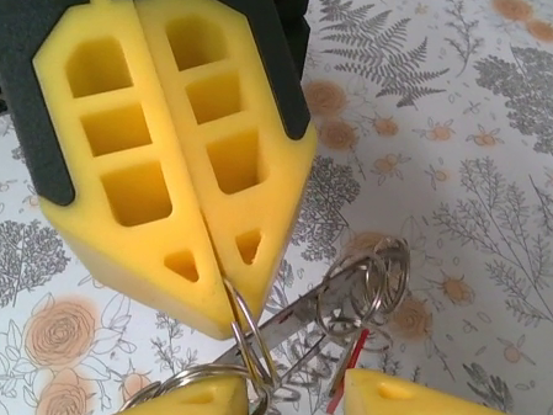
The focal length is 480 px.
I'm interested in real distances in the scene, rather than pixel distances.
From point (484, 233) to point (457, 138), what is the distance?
0.279 ft

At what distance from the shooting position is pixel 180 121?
0.088m

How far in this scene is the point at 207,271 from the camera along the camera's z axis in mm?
84

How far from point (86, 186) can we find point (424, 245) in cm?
27.1

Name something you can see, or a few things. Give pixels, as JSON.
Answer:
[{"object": "keyring", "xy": [242, 322]}]

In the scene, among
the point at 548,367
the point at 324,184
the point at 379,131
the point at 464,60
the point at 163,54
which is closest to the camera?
the point at 163,54

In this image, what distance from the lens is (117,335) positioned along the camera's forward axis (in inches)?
10.96

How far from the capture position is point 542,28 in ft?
1.486

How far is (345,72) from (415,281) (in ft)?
0.639

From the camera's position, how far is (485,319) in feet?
0.955

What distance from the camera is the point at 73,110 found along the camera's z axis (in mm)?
84

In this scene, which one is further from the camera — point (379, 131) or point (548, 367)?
point (379, 131)

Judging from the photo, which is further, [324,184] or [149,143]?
[324,184]

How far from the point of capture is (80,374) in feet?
0.872

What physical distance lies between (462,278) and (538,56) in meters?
0.253

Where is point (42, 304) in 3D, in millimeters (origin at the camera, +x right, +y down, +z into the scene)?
(-139, 58, 287)

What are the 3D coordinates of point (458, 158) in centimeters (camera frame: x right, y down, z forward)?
(13.8, -3.7, 36.1)

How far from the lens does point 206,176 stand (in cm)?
8.8
